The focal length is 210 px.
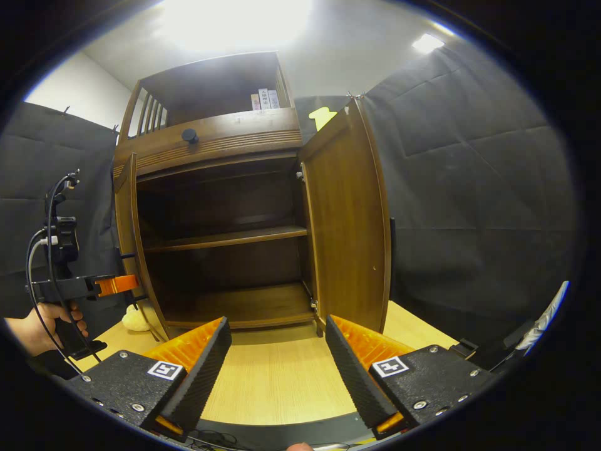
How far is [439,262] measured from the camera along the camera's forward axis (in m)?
0.676

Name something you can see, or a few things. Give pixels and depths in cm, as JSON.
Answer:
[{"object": "bottom board", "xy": [244, 307], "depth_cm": 60.9}, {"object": "table", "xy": [275, 376], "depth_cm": 36.6}, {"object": "wooden shoe cabinet", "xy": [225, 134], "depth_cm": 44.5}, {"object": "drawer knob", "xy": [190, 134], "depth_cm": 39.1}]

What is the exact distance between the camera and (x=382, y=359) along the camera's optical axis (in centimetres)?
7.5

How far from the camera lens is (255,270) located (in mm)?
830

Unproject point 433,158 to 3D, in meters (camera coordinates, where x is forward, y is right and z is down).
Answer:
(0.661, 0.564, -0.316)

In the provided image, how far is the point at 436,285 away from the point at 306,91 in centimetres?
153.0

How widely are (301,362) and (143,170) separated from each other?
0.735 metres

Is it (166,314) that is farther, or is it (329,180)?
(166,314)

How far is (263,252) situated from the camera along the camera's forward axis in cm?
83.1

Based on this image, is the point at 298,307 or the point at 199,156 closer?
the point at 199,156

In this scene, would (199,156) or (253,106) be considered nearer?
(199,156)

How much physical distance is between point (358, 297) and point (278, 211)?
1.913 feet

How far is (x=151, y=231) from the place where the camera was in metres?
0.570

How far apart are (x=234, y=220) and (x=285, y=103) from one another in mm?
547

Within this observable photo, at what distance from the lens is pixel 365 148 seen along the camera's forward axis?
0.229m

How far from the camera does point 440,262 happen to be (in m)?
0.672

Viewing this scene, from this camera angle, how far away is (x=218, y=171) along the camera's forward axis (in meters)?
0.537

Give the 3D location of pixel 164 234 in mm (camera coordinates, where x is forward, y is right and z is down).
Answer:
(669, -541, 39)
